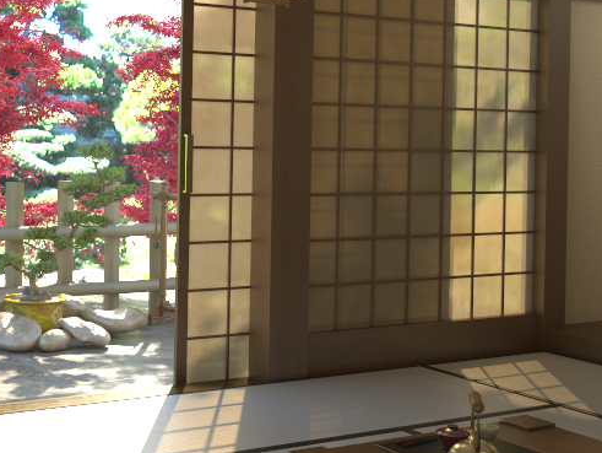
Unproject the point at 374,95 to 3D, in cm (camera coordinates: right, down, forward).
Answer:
(41, -74, 620)

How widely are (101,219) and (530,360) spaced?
294cm

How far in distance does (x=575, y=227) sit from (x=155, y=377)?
2.87m

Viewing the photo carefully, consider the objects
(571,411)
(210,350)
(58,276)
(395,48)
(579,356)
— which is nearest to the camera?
(571,411)

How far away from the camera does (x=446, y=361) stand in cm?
658

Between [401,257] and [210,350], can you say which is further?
[401,257]

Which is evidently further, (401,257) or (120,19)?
(120,19)

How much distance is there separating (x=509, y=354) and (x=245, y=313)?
6.06ft

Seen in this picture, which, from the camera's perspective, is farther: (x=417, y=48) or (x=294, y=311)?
(x=417, y=48)

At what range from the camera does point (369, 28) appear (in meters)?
6.14

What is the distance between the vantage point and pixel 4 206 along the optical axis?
8588 mm

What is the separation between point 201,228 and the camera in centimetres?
573

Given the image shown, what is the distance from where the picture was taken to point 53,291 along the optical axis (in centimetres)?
790

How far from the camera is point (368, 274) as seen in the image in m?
6.27

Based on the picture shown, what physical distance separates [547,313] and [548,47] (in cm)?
164

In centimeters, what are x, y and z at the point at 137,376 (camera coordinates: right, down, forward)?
(-94, 86, 630)

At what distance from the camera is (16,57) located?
329 inches

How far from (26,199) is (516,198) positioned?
6.31 m

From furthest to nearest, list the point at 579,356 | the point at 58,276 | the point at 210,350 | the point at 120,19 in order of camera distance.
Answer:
the point at 120,19, the point at 58,276, the point at 579,356, the point at 210,350

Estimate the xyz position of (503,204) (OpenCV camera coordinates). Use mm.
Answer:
(1229, -143, 6846)

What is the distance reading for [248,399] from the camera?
541 cm

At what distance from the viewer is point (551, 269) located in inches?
275

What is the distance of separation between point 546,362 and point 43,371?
9.61ft
